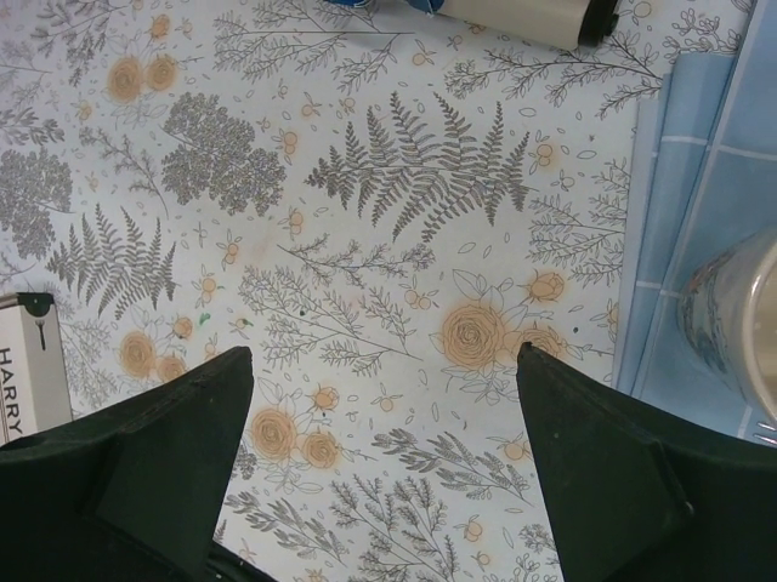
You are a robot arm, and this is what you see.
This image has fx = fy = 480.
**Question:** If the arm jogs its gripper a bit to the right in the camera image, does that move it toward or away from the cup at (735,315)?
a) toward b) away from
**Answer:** a

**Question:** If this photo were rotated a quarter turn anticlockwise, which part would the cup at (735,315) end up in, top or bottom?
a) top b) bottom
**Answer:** a

